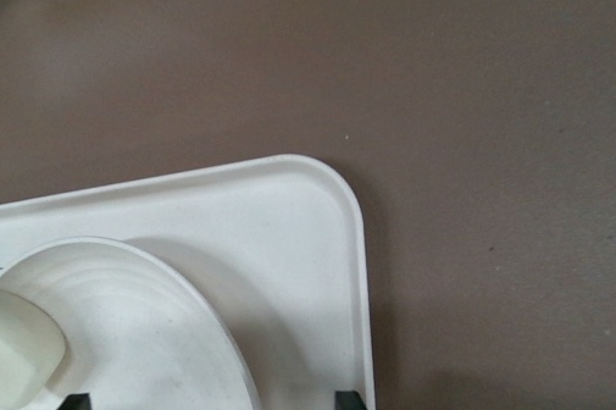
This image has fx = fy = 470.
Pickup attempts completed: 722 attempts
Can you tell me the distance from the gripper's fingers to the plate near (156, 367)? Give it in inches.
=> 2.3
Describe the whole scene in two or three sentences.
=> A white tray with rounded corners and a raised rim lies on a plain brown surface. On it is a round white dish, with a pale, smooth object at the left edge of the view. Two dark gripper tips show along the bottom edge, and the brown surface at the right is mostly bare apart from a few specks.
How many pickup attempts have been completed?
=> 722 attempts have been completed.
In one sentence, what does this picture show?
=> A white tray holding a round white dish with a pale, smooth object in it, resting on a brown surface.
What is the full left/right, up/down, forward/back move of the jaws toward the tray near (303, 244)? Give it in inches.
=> right: 1.4 / up: 2.0 / forward: 1.6
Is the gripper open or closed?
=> It is open.
